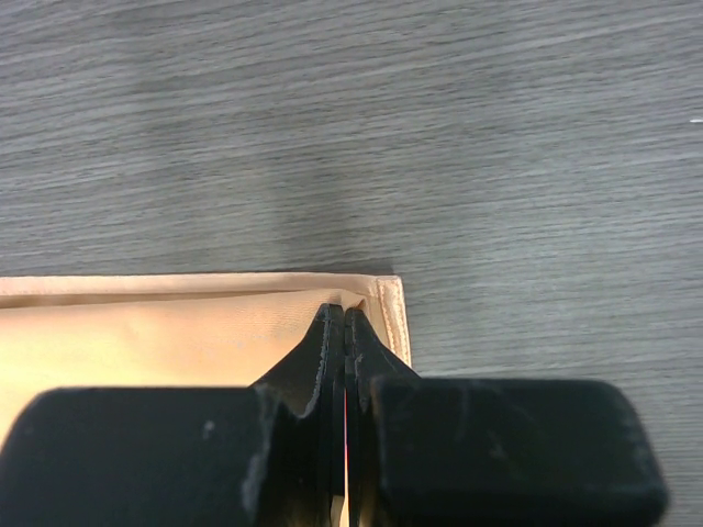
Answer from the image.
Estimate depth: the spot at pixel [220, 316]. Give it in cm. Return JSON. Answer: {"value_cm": 17.8}
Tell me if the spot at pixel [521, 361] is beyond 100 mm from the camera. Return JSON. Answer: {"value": true}
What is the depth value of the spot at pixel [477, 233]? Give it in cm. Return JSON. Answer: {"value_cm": 16.2}
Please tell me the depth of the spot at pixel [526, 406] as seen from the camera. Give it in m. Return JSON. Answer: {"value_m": 0.033}
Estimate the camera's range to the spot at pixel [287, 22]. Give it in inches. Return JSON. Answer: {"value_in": 6.0}
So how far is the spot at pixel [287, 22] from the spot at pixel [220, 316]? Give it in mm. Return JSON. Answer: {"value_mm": 115}
